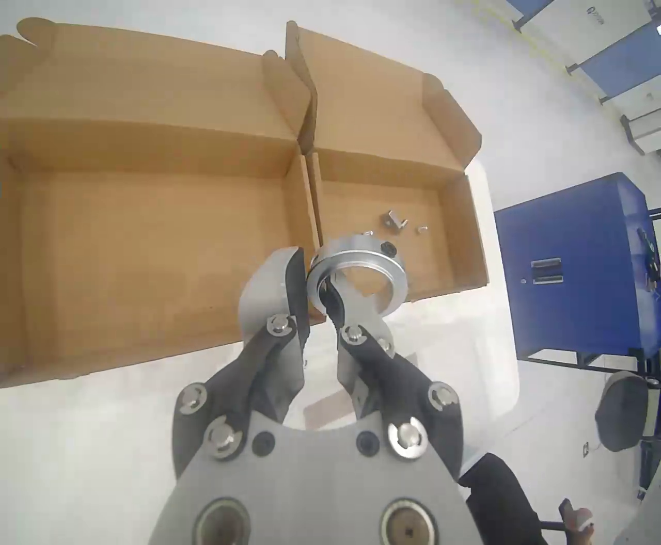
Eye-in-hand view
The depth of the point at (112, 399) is 251 millimeters.
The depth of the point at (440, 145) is 448 millimeters.
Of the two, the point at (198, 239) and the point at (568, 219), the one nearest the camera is the point at (198, 239).
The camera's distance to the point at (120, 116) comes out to 232 millimeters.
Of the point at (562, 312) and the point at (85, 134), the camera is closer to the point at (85, 134).
